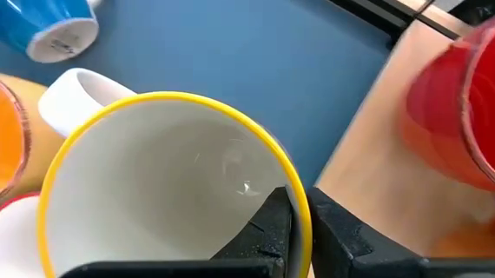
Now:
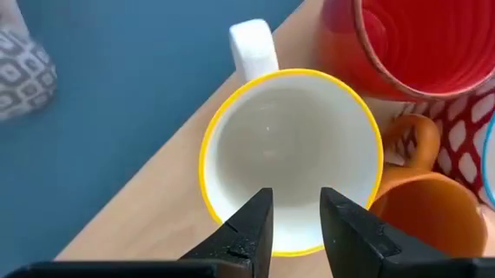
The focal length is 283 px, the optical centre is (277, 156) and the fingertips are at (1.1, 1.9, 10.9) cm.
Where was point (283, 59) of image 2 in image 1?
[363, 152]
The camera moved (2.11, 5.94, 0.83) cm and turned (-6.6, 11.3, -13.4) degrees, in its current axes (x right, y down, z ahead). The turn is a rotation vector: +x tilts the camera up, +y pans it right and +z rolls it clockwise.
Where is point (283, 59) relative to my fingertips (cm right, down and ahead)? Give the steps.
Same point in image 1: (363, 152)
Lens distortion: small
With the camera's turn undone = (363, 152) rotated by (6.6, -11.3, 13.4) degrees = (308, 133)
Parallax in y = 133 - 59 = 74 px
Pixels from centre = 133 - 156 = -23 px
Depth = (focal length * move down - pixels from centre * move ahead) / parallax = (283 * 5.94 - (-23) * 0.83) / 74 = (1681.02 - (-19.09)) / 74 = 1700.11 / 74 = 23.0 cm
Right of the camera = (x - centre x) * depth / focal length = (283 - 277) * 23.0 / 283 = 0.5 cm
Down from the camera = (y - centre y) * depth / focal length = (59 - 156) * 23.0 / 283 = -7.9 cm
From the fingertips = (right, down, depth) - fingertips = (0.5, -7.9, 23.0) - (1.1, 1.9, 10.9) = (-0.6, -9.8, 12.1) cm
Would the fingertips close on that exact spot? no
